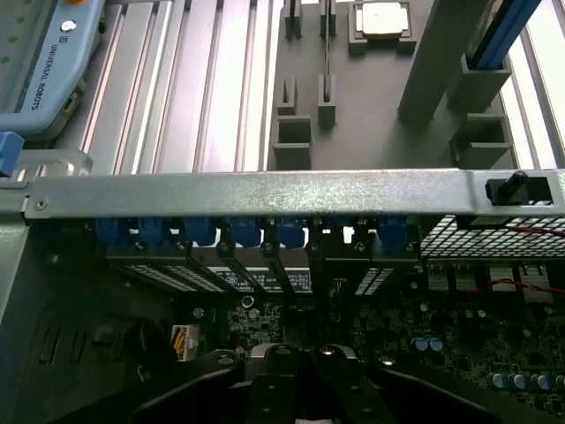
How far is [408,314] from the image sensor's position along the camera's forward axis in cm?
24.0

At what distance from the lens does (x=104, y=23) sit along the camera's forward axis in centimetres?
39.0

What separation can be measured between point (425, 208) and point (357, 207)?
0.84 inches

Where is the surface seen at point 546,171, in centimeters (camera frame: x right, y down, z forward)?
(8.7, -1.5, 11.3)

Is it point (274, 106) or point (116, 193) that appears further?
point (274, 106)

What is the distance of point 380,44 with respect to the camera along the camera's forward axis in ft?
1.12

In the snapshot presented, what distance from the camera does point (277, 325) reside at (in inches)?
9.73

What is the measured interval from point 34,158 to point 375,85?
0.28 m

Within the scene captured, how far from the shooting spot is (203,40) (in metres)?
0.38

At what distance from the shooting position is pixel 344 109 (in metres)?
0.33

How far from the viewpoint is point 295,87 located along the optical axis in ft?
1.04

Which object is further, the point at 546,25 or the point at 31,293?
the point at 546,25

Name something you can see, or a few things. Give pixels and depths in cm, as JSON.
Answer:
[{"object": "slot brackets", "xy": [257, 233], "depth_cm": 14.7}]

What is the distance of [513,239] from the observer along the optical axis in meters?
0.18

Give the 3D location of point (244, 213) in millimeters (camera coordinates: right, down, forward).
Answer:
(-13, -1, 118)

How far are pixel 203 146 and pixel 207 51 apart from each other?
0.394 feet

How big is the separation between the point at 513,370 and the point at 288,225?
192 millimetres
